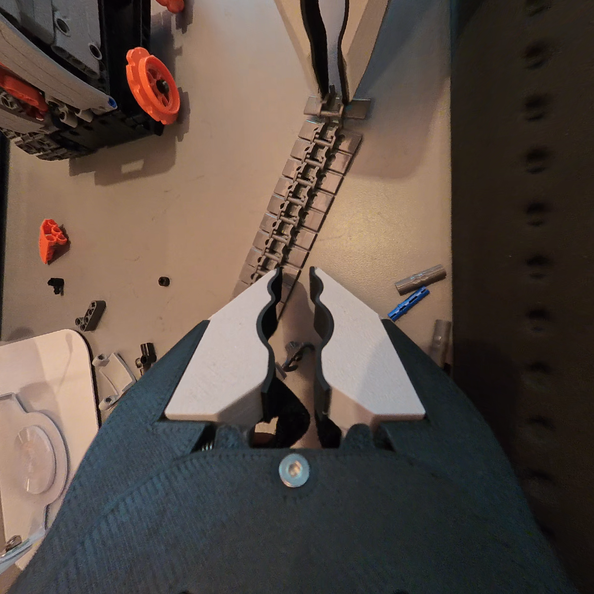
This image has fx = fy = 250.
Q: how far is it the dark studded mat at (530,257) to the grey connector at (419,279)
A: 42 millimeters
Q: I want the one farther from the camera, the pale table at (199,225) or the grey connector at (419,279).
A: the pale table
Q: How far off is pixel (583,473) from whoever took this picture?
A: 96 millimeters
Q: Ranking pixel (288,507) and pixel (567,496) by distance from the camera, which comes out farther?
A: pixel (567,496)
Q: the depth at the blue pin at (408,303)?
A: 132 millimeters
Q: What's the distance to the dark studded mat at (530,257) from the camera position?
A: 102 millimeters
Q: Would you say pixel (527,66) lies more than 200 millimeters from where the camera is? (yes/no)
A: no
